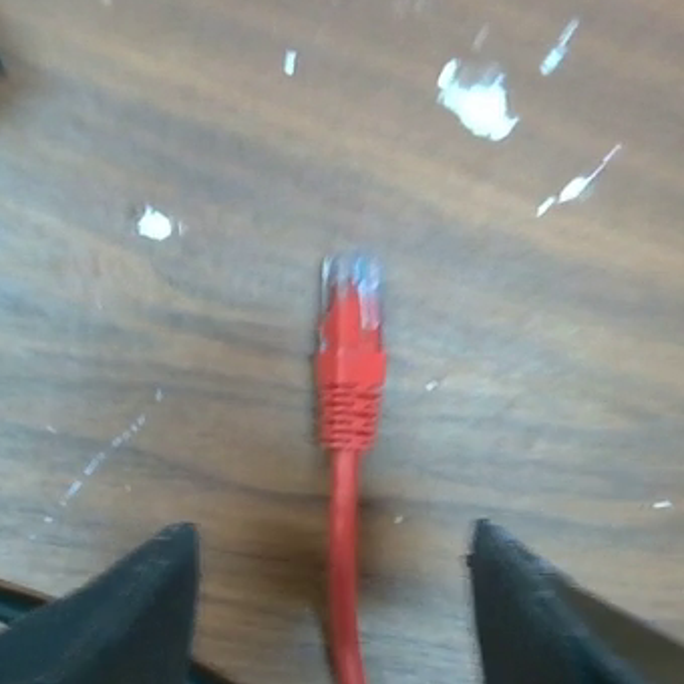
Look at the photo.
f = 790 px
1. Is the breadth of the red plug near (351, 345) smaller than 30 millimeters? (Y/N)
Y
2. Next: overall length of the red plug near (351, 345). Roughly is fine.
about 45 millimeters
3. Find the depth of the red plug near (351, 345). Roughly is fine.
about 170 millimeters
